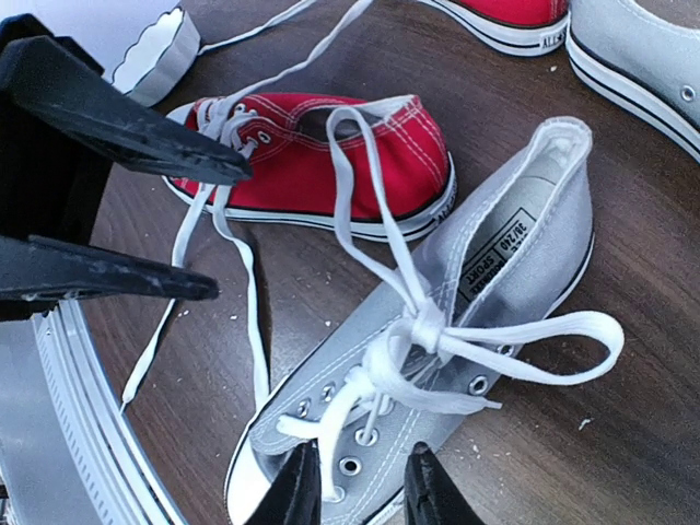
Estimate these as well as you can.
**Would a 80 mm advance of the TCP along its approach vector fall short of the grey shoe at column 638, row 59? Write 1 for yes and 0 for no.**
1

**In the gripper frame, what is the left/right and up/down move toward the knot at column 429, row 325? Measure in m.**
It's 0.020 m right and 0.026 m up.

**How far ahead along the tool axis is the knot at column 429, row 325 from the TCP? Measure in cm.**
It's 2.8 cm.

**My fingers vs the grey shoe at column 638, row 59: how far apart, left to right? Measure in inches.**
Looks like 5.6 in right.

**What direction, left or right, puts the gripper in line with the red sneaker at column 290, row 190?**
From what I can see, left.

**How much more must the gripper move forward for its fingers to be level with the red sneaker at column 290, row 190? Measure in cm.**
About 14.2 cm.

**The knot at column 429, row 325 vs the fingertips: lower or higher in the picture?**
The knot at column 429, row 325 is higher in the picture.

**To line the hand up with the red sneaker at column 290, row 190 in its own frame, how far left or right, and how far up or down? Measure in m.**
Move 0.039 m left and 0.040 m up.

